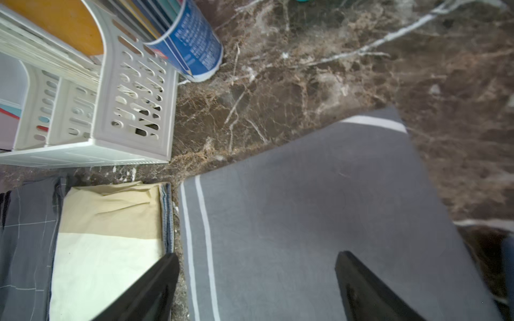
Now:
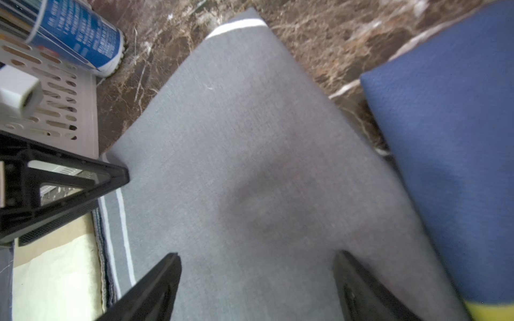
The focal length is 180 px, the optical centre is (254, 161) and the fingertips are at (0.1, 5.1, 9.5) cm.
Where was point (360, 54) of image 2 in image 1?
[493, 199]
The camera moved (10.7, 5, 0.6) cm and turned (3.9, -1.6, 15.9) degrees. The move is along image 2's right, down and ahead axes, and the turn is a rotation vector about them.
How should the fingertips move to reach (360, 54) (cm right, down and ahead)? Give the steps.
Same point in image 1: (493, 199)
Lens distortion: small
With the camera's turn undone = (493, 199) rotated by (-3.9, 1.6, -15.9) degrees = (512, 142)
Parallax in x = 512 - 360 = 152 px
Pixels from centre = 512 - 254 = 258 px
Depth = (focal length * move right - pixels from centre * move ahead) / parallax = (180 * 10.7 - 258 * 0.6) / 152 = (1926 - 154.8) / 152 = 1771.2 / 152 = 11.7 cm
Right of the camera: about 6.9 cm
Down from the camera: about -6.4 cm
From the fingertips = (right, down, depth) - fingertips = (6.9, -6.4, 11.7) - (0.1, 5.1, 9.5) = (6.8, -11.5, 2.2) cm
Would the fingertips close on that exact spot? no
